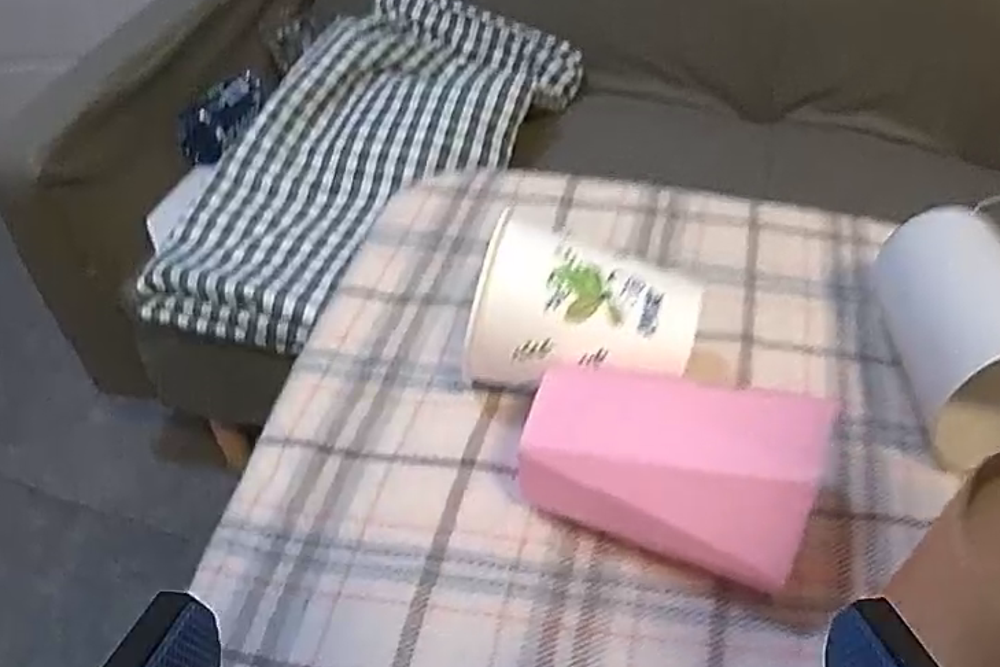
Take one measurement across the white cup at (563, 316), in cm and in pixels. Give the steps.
Real size ≈ 8.0 cm
Endpoints: (476, 293), (691, 350)
Size in the image = √((691 - 476)² + (350 - 293)²) = 222 px
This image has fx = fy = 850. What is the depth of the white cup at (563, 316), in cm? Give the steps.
Depth = focal length · real size / size in the image = 850 · 8.0 / 222 = 30.6 cm
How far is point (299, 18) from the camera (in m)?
0.977
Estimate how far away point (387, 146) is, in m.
0.771
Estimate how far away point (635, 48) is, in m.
0.939
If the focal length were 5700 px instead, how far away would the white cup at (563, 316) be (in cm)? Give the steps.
Depth = focal length · real size / size in the image = 5700 · 8.0 / 222 = 205.4 cm
